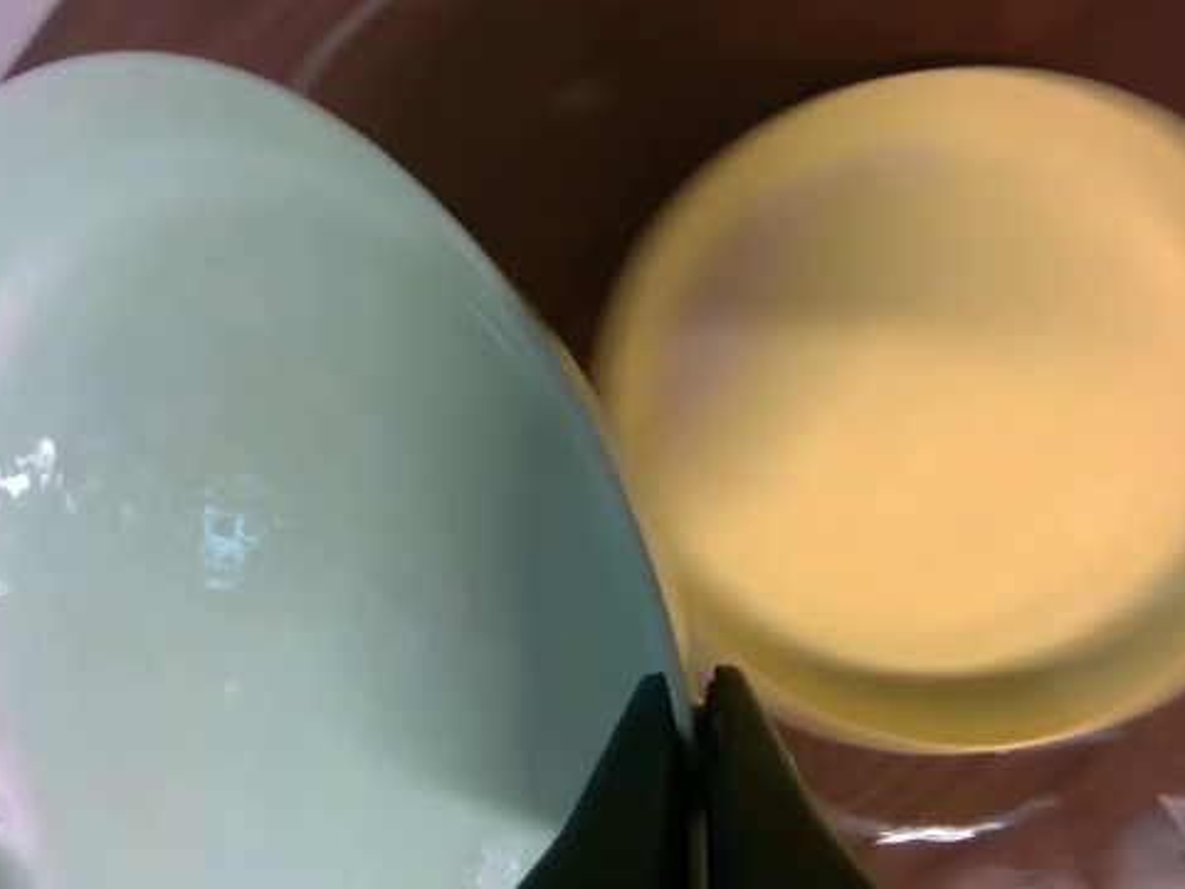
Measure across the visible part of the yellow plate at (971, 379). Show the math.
True size ~ 19.8 cm
Opposite edges: (875, 82), (1090, 726)
Apparent size = sqrt((1090 - 875)**2 + (726 - 82)**2) = 679 px
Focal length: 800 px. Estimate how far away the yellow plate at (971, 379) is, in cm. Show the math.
Distance = focal length * true size / apparent size = 800 * 19.8 / 679 = 23.3 cm
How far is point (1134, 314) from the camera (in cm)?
22.2
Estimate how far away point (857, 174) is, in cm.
24.9
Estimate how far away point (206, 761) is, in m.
0.134
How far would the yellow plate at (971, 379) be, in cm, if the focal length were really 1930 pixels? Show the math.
Distance = focal length * true size / apparent size = 1930 * 19.8 / 679 = 56.3 cm
